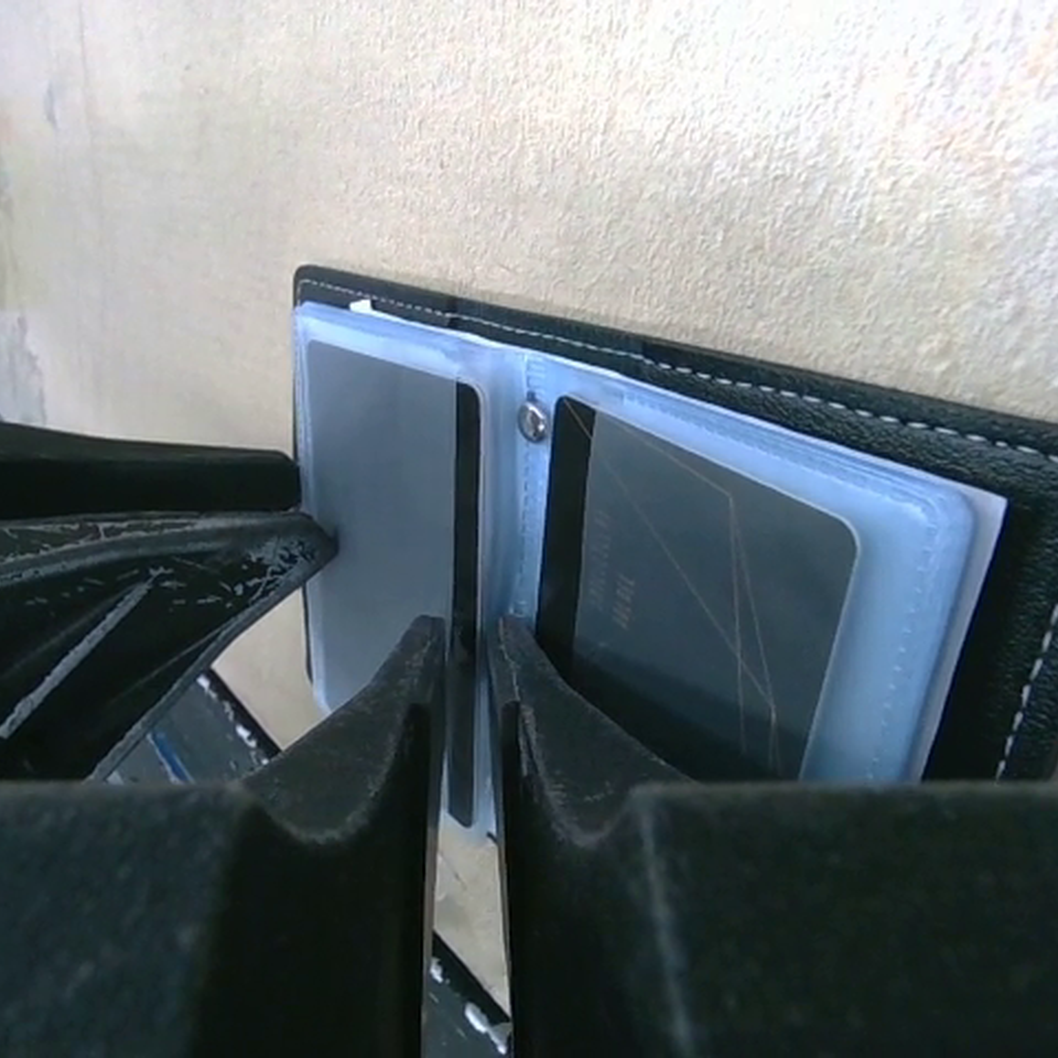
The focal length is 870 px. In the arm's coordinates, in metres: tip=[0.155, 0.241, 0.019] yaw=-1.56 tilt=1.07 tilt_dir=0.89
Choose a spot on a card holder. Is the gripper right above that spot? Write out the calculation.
Card holder: at (1048, 497)
Going straight down, the gripper lands at: (478, 629)
Gap right in the picture ≈ 0.081 m
Gap up in the picture ≈ 0.039 m
Picture right, in the arm's axes = (cos(yaw), sin(yaw)) = (cos(-1.56), sin(-1.56)) = (0.011, -1.000)
Picture up, in the arm's axes = (-sin(yaw), cos(yaw)) = (1.000, 0.011)
Move = gap right × picture right + gap up × picture up = 0.081 × (0.011, -1.000) + 0.039 × (1.000, 0.011) = (0.040, -0.081) m
New position = tip + move = (0.155, 0.241) + (0.040, -0.081) = (0.195, 0.160) m
Length of the move = √(0.040² + (-0.081)²) = 0.090 m
Lined up (within 0.02 m)? 0.090 ≥ 0.02, so no
